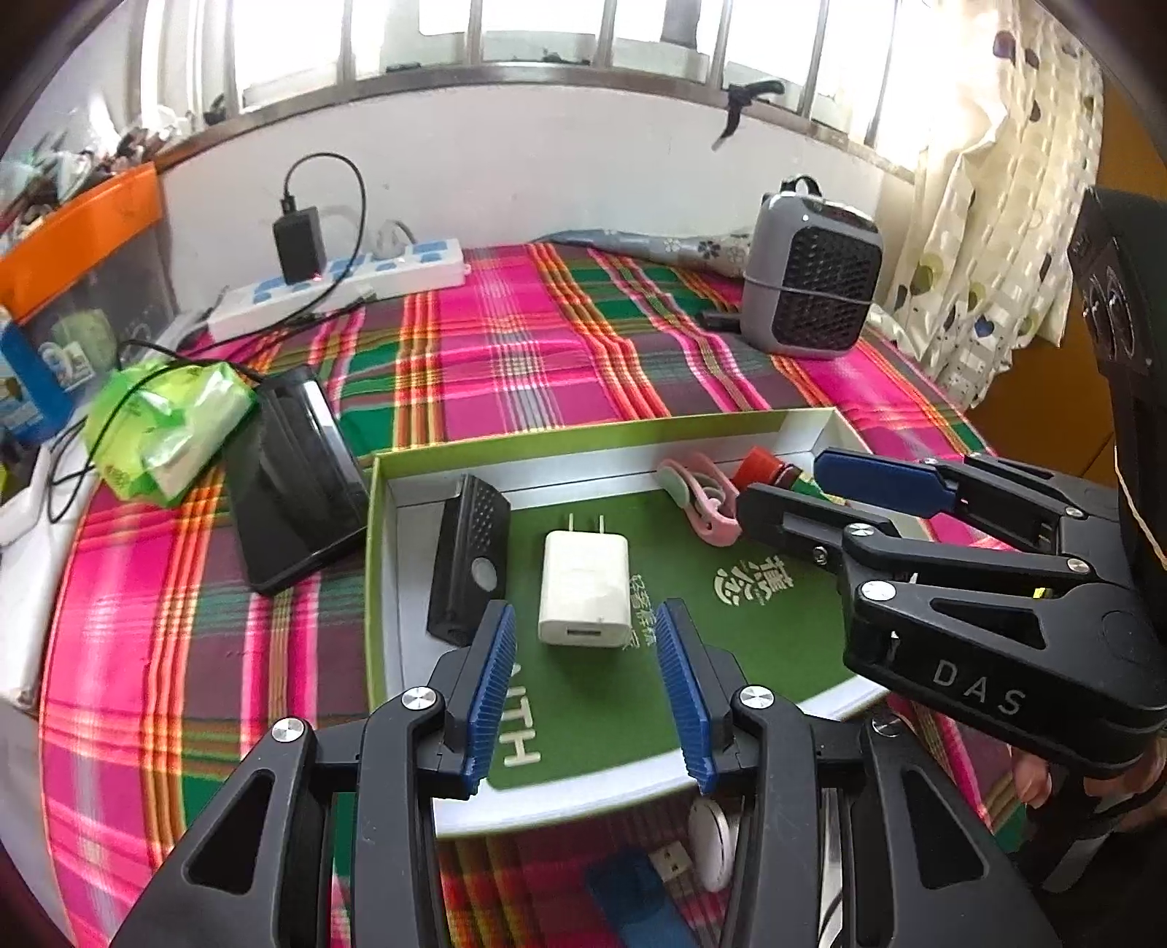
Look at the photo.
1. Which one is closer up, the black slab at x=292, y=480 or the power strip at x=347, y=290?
The black slab is the nearer one.
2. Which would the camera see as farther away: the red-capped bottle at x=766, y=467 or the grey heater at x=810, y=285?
I'd go with the grey heater.
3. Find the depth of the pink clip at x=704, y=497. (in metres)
It's roughly 0.190 metres from the lens.
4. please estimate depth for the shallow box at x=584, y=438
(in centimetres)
Estimated at 19.3 centimetres.
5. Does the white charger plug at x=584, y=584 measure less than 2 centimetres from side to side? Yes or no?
no
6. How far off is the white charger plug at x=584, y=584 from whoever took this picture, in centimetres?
About 15.7 centimetres from the camera.
